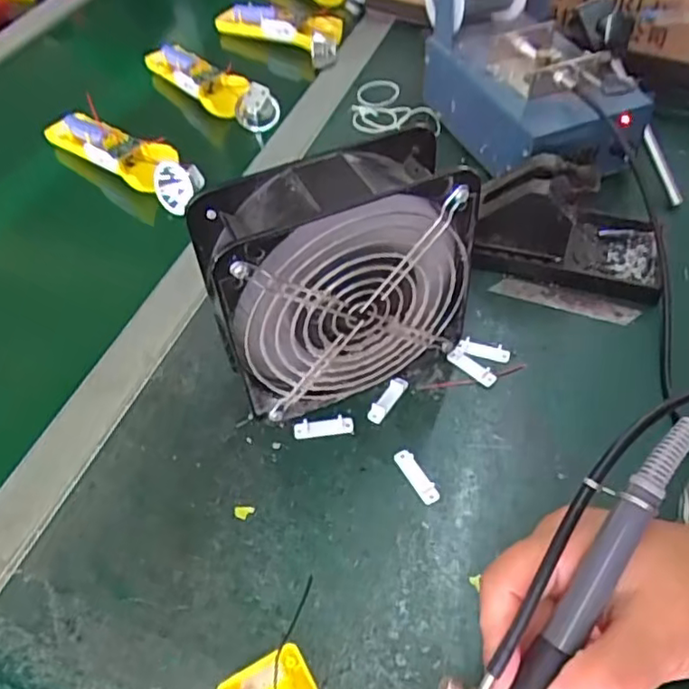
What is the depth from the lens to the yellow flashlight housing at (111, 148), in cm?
60.5
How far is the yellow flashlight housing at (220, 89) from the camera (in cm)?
69.1
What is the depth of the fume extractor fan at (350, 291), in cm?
37.8
